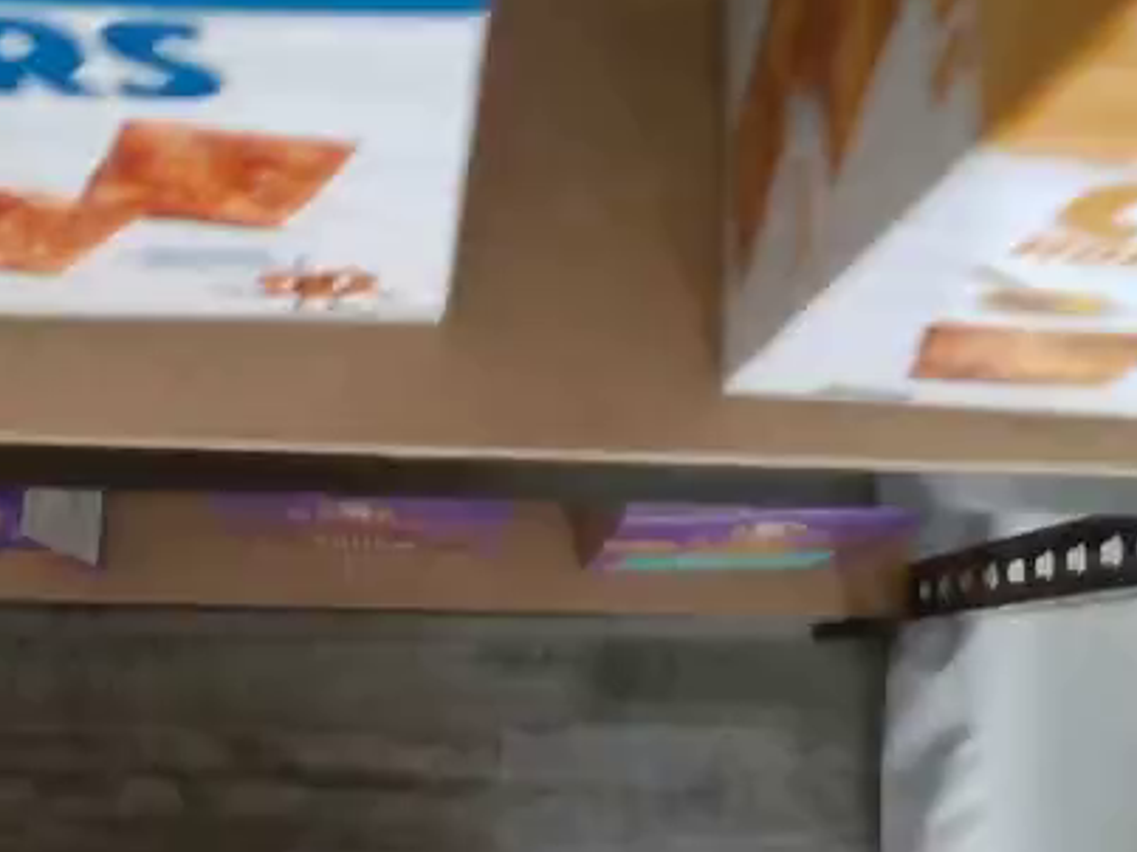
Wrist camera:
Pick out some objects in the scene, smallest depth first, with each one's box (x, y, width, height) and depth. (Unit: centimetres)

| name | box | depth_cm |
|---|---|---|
| purple box | [570, 502, 347, 71] | 77.8 |
| purple box | [214, 494, 299, 56] | 80.4 |

